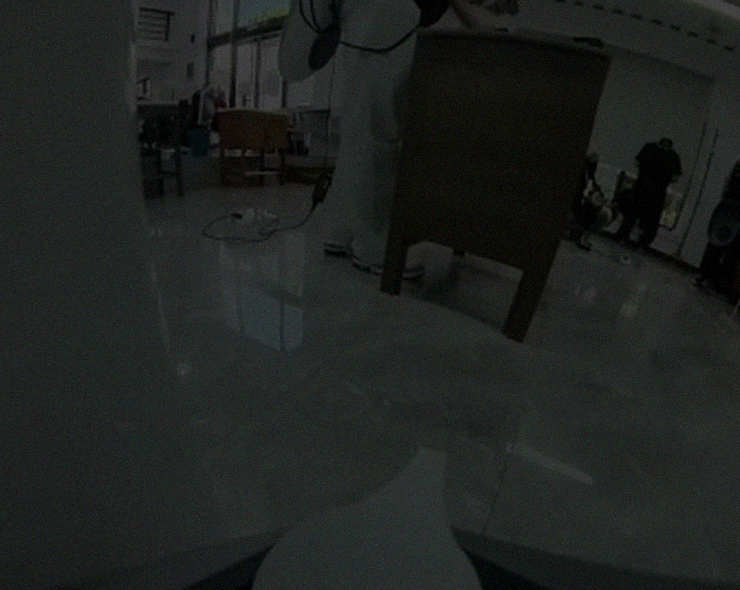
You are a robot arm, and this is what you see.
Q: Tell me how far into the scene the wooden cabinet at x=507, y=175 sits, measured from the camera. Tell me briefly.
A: About 79.3 cm from the camera.
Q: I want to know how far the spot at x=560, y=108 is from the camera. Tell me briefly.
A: Roughly 68.6 cm from the viewpoint.
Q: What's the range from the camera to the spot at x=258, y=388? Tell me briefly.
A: Close to 58.7 cm.
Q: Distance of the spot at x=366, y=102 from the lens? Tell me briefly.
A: Around 100.1 cm.
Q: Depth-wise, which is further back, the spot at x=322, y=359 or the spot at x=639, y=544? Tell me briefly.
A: I'd go with the spot at x=322, y=359.
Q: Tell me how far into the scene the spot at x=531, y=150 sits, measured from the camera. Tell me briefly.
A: The spot at x=531, y=150 sits about 74.9 cm away.
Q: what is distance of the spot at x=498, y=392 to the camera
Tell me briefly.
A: 65.8 cm, roughly.
